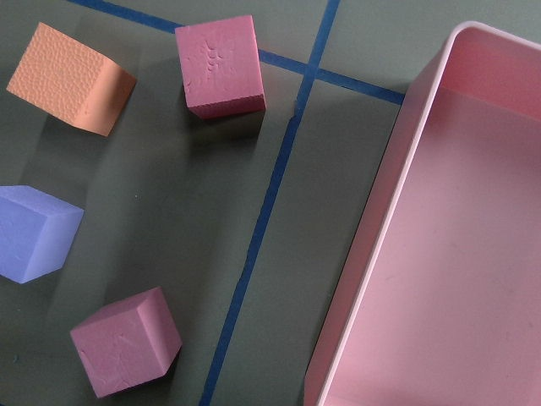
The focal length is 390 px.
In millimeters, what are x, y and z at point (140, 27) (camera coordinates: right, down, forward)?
(-120, -160, 358)

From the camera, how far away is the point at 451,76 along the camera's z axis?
1.078 feet

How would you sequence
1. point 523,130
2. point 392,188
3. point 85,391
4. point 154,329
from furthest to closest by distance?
point 85,391 > point 523,130 > point 154,329 > point 392,188

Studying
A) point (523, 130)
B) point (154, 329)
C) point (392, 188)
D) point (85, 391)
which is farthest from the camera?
point (85, 391)

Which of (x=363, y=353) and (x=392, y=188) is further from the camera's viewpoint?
(x=363, y=353)

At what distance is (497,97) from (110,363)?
0.393 metres

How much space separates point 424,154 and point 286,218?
0.455 feet

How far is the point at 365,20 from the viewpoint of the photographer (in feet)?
1.156

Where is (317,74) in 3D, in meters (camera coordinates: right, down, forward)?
(0.042, -0.115, 0.356)

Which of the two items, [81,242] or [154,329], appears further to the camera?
[81,242]

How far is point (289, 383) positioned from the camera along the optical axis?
0.370 m

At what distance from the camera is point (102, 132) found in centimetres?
35.0

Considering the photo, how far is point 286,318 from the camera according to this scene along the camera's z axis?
1.205ft

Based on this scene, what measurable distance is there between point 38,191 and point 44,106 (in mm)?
97

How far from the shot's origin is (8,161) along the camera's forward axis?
36.7cm

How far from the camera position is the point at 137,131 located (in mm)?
363

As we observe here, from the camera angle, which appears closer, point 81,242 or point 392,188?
point 392,188

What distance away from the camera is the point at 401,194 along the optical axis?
0.357 m

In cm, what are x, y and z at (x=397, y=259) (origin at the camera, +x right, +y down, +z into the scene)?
(11.6, 5.3, 36.0)

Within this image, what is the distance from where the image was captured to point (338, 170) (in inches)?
14.14

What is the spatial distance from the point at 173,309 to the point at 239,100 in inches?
8.01

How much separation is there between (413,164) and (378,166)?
0.032 m

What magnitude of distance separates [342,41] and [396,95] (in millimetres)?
69
